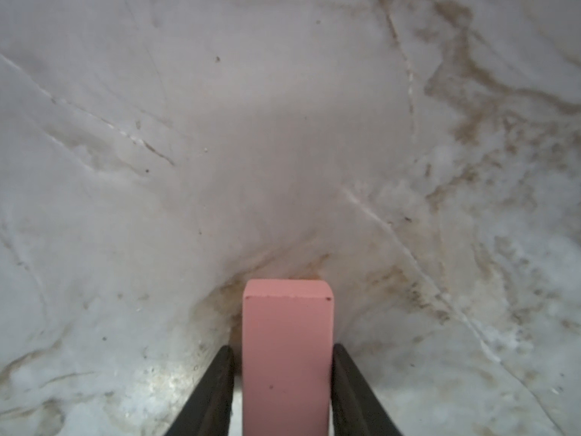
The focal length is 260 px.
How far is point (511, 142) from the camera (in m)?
0.093
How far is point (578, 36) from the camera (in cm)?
9.0
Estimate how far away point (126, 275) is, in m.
0.095
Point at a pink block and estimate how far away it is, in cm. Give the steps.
Position in the image: (287, 307)
Opposite edges: (242, 361), (331, 361)
Size in pixels = 331 - 242 = 89 px
Actual size ≈ 2.9 cm
Depth = focal length · actual size / size in pixels = 260 · 2.9 / 89 = 8.5 cm
